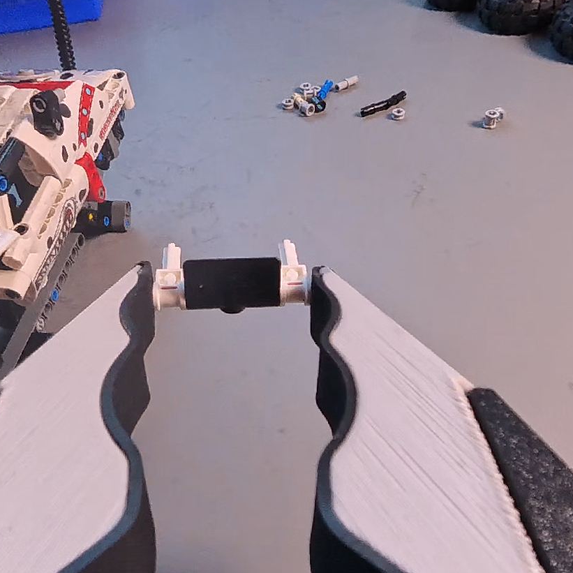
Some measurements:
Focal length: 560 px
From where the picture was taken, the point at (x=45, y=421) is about 3 in away.
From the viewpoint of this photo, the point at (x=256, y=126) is 14 in away.
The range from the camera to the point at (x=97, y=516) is 3 in.
